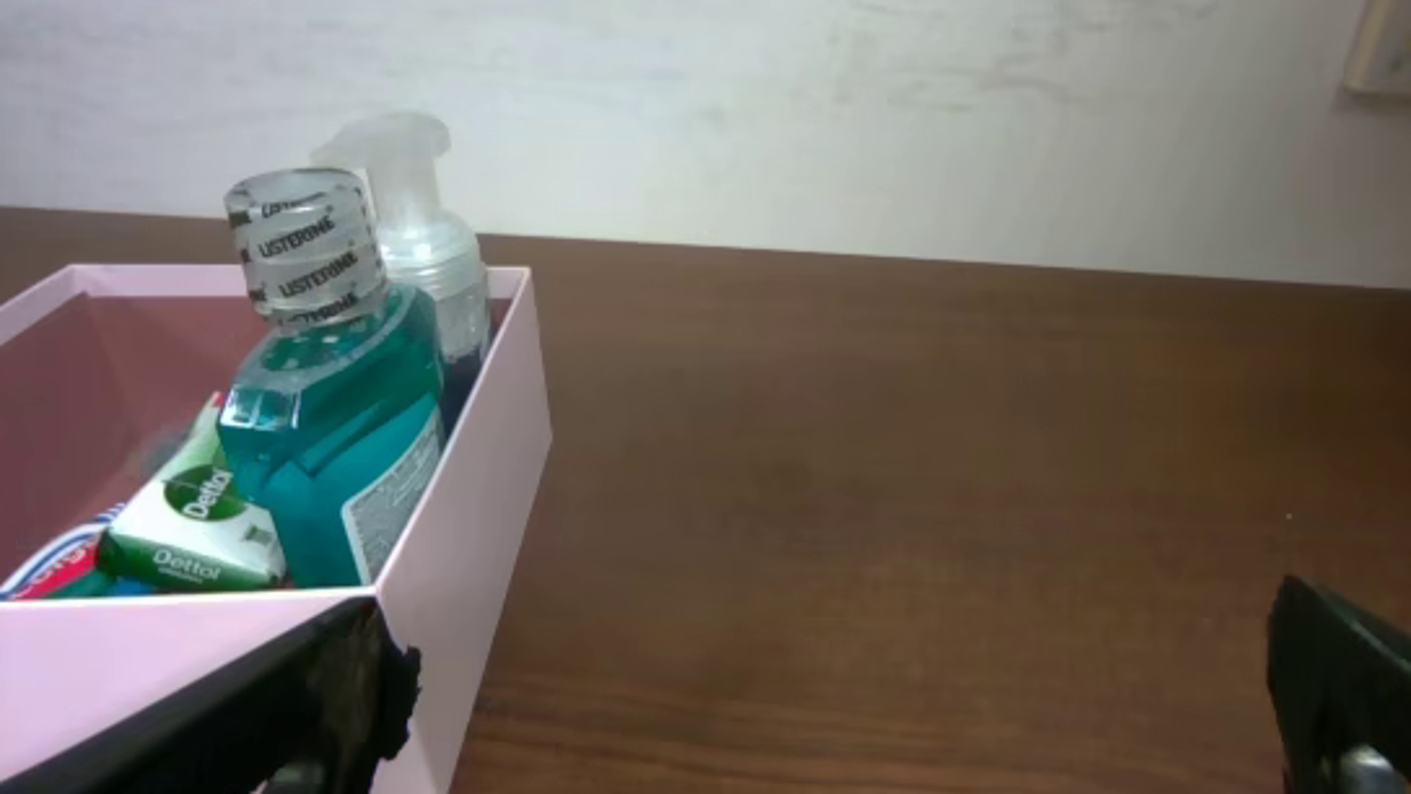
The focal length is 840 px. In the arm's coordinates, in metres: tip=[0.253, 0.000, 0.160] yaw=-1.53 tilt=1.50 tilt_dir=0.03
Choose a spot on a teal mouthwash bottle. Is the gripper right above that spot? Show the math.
Teal mouthwash bottle: pixel (328, 429)
Going straight down, the gripper lands: below the picture
Gap right in the picture ≈ -0.120 m
Gap up in the picture ≈ 0.114 m
Picture right, in the arm's axes = (cos(yaw), sin(yaw)) = (cos(-1.53), sin(-1.53)) = (0.041, -0.999)
Picture up, in the arm's axes = (-sin(yaw), cos(yaw)) = (0.999, 0.041)
Move = gap right × picture right + gap up × picture up = -0.120 × (0.041, -0.999) + 0.114 × (0.999, 0.041) = (0.109, 0.125) m
Target = tip + move = (0.253, 0.000) + (0.109, 0.125) = (0.362, 0.125) m
Distance to move = √(0.109² + 0.125²) = 0.166 m
Lined up (within 0.02 m)? 0.166 ≥ 0.02, so no
